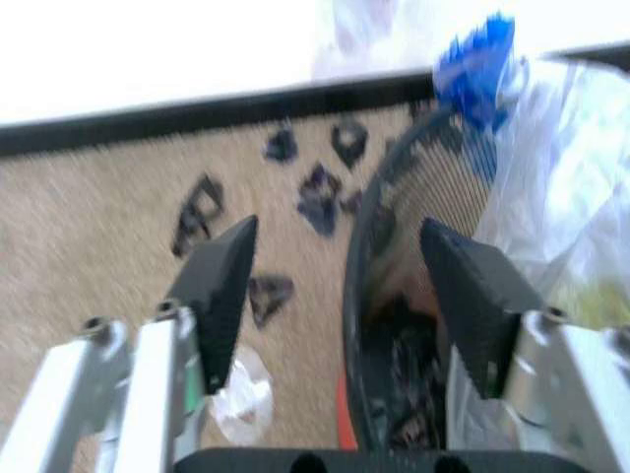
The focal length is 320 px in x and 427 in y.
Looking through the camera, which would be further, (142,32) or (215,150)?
(215,150)

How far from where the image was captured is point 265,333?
410 millimetres

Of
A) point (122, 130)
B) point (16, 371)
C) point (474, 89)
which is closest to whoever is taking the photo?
point (474, 89)

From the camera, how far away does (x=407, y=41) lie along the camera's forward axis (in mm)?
473

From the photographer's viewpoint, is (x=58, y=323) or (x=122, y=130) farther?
(x=122, y=130)

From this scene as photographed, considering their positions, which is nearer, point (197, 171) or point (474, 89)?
point (474, 89)

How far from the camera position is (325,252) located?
0.456m

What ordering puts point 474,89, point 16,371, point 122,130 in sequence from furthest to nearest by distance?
point 122,130 → point 16,371 → point 474,89

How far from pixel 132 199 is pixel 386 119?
414mm

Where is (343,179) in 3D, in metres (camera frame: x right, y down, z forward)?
(0.044, -0.070, 0.501)

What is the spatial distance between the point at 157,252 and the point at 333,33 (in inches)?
13.15

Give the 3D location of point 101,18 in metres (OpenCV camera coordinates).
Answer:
(-0.254, -0.198, 0.376)

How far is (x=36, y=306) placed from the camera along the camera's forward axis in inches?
15.87

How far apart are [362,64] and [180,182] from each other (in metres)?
0.309

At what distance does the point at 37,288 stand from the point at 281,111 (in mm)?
382

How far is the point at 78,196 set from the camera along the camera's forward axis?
0.467 meters

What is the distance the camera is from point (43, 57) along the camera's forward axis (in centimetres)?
39.6

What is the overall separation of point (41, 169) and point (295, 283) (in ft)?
1.352

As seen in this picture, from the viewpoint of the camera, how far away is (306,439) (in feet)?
1.208

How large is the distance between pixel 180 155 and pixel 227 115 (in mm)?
88

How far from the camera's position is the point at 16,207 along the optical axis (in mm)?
455

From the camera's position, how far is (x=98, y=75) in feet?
1.392

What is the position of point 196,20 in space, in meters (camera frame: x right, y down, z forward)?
(-0.149, -0.206, 0.398)
